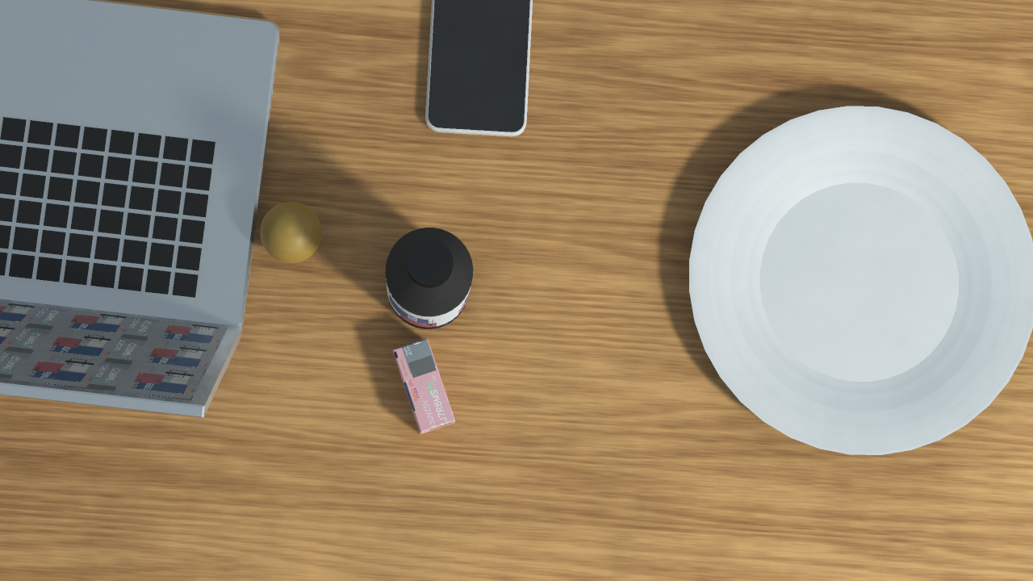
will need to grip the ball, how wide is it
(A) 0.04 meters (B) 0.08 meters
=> A
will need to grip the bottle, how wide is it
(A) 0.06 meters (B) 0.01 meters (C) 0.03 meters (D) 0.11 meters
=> A
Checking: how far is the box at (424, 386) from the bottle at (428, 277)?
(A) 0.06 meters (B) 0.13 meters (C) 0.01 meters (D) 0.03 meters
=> B
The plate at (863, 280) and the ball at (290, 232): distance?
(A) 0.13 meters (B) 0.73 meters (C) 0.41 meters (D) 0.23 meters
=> C
